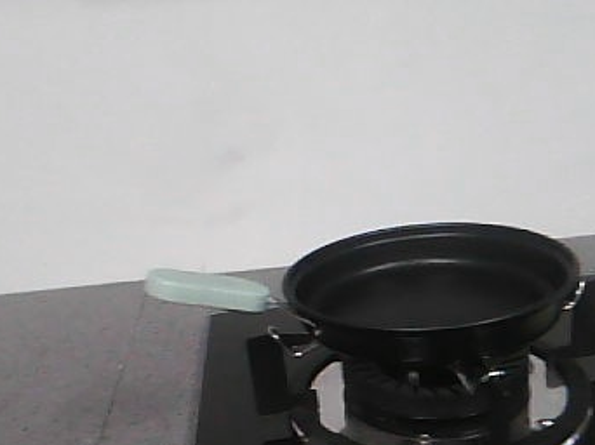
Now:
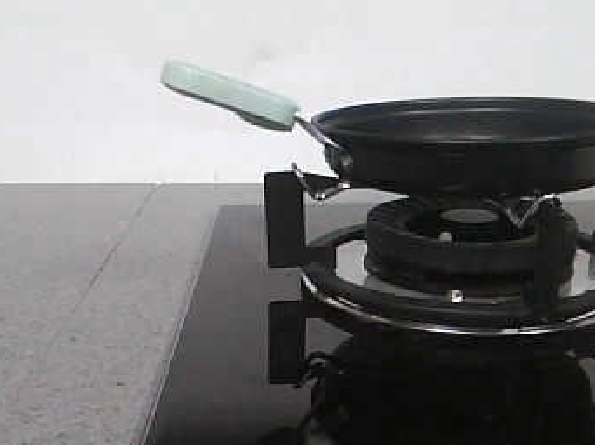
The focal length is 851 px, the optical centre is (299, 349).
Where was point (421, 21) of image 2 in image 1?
[382, 117]
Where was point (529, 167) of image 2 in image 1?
[476, 344]
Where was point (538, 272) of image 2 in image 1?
[495, 415]
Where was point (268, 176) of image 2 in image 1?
[249, 342]
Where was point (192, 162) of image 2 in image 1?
[180, 259]
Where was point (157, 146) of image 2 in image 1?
[147, 249]
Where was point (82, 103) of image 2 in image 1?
[73, 218]
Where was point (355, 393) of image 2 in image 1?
out of view
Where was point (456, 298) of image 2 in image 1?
out of view
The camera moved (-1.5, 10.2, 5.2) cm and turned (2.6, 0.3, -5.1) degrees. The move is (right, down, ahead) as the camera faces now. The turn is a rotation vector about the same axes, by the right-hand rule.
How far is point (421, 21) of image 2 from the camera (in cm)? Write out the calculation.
In image 1: (382, 117)
Lens distortion: small
With the camera's turn undone = (382, 117) rotated by (-2.6, -0.3, 5.1) degrees = (395, 166)
Disparity in y = 166 − 21 = 145 px
Pixels from centre = 166 − 349 = -183 px
Depth = (focal length × move down − pixels from centre × move ahead) / disparity = (851 × 10.2 − (-183) × 5.2) / 145 = (8680.2 − (-951.6)) / 145 = 9631.8 / 145 = 66.4 cm
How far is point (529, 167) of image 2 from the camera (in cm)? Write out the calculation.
In image 1: (476, 344)
Lens distortion: small
With the camera's turn undone = (476, 344) rotated by (-2.6, -0.3, 5.1) degrees = (470, 398)
Disparity in y = 398 − 167 = 231 px
Pixels from centre = 398 − 349 = 49 px
Depth = (focal length × move down − pixels from centre × move ahead) / disparity = (851 × 10.2 − 49 × 5.2) / 231 = (8680.2 − 254.8) / 231 = 8425.4 / 231 = 36.5 cm
